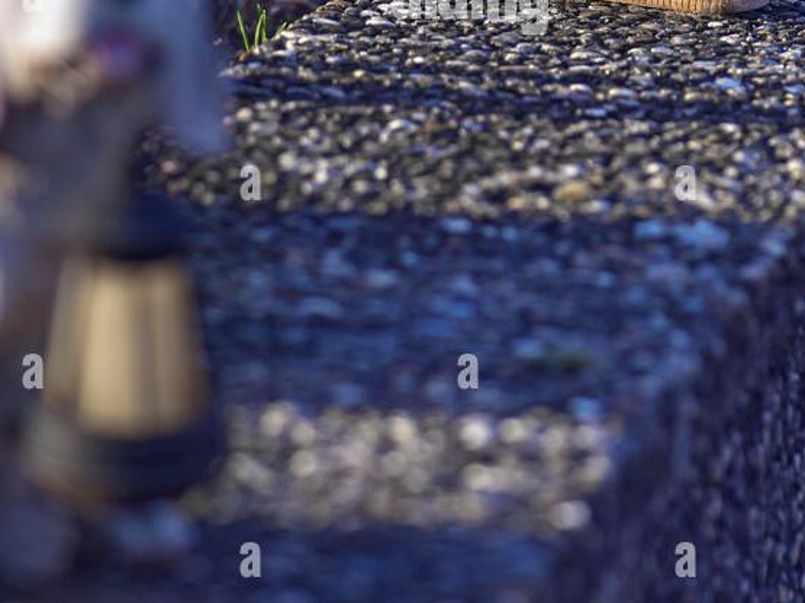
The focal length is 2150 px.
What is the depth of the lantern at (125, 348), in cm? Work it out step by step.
Edges: (131, 192), (196, 489)
True span: about 22.0 cm
Span in the image = sqrt((196 - 131)^2 + (489 - 192)^2) = 304 px
Depth = focal length * true span / span in the image = 2150 * 22.0 / 304 = 155.6 cm
